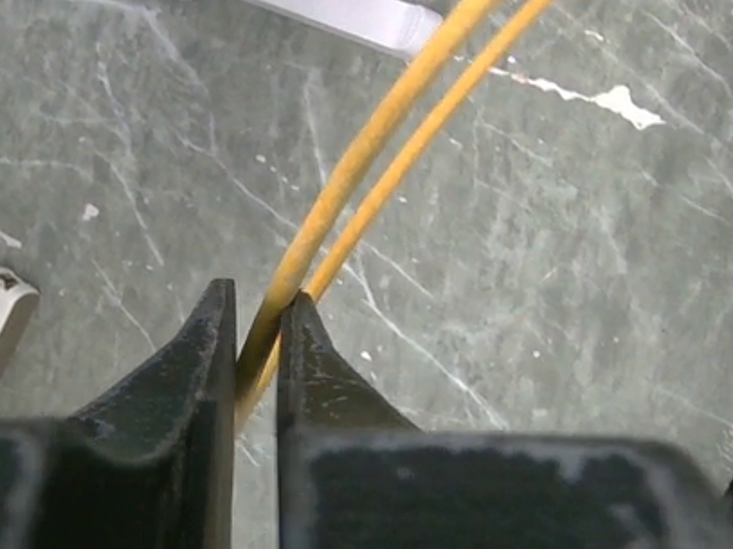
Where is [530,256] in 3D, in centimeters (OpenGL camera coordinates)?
(9.6, 1.1, -42.9)

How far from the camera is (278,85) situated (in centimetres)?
45.6

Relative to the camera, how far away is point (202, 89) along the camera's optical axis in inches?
18.42

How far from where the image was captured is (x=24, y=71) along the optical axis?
49.8cm

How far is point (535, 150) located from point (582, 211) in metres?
0.045

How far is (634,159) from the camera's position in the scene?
1.357 ft

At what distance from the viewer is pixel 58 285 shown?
0.500m

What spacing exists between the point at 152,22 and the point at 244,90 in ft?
0.289

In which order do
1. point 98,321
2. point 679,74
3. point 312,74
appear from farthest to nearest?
point 98,321
point 312,74
point 679,74

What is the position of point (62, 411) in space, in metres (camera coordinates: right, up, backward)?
(-0.223, -0.100, -0.505)

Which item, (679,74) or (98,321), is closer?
(679,74)

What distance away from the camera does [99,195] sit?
0.489 meters

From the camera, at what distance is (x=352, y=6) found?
1.384ft

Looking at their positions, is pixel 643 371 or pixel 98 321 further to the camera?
pixel 98 321

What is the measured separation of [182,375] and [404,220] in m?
0.356

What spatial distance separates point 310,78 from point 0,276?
265 millimetres

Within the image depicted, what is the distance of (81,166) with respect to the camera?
0.491m

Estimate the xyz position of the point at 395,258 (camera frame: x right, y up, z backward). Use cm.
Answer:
(1.7, 1.1, -44.7)

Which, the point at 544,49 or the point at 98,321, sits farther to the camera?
the point at 98,321

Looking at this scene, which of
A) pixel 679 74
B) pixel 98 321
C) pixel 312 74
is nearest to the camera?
pixel 679 74

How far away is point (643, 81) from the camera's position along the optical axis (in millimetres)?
410

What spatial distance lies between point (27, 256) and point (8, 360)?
0.262ft

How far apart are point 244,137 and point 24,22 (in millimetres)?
203
